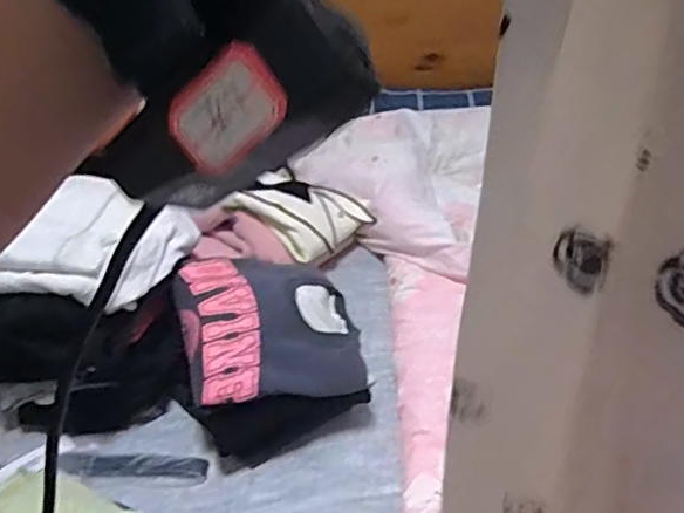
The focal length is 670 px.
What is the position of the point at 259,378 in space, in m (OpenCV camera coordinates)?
(-0.132, 0.196, 1.082)

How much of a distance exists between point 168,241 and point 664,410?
107.2 centimetres

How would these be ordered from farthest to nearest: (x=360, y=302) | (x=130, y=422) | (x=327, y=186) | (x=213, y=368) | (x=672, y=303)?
(x=327, y=186) → (x=360, y=302) → (x=130, y=422) → (x=213, y=368) → (x=672, y=303)

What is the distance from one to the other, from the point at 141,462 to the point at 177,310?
255 millimetres

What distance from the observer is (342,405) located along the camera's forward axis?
1.134 metres

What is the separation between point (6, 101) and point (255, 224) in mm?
1275

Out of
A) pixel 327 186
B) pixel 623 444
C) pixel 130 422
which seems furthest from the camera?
pixel 327 186

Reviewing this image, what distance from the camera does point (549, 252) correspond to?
25.3 cm

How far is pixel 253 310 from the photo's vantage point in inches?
45.52

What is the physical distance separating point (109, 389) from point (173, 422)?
129 mm

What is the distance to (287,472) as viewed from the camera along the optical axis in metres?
1.106

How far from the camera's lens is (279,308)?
46.22 inches

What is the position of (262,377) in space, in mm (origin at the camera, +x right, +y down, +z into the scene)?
(-126, 194, 1085)

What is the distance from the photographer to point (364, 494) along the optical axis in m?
1.066

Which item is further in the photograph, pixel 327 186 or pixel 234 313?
pixel 327 186

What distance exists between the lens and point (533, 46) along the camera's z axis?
20.7 centimetres

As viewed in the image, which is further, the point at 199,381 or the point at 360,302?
the point at 360,302

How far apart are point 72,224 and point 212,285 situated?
0.248 metres

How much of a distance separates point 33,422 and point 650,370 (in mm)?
1214

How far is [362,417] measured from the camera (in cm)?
118.8

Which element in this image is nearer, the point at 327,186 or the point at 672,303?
the point at 672,303

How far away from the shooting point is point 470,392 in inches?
11.85

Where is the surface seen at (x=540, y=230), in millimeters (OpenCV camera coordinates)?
(75, -10, 250)
